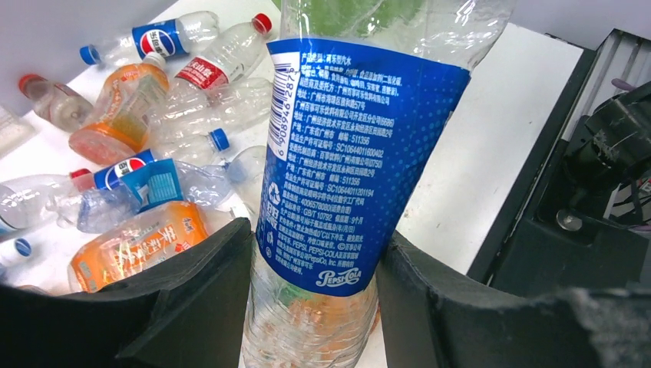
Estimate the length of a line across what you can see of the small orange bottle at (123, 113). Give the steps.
Actual size ≈ 19.8 cm
Opposite edges: (93, 161), (161, 56)
Size in the image = √((161 - 93)² + (161 - 56)²) = 125 px
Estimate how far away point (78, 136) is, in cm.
43.4
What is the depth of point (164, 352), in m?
0.067
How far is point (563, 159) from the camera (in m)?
0.448
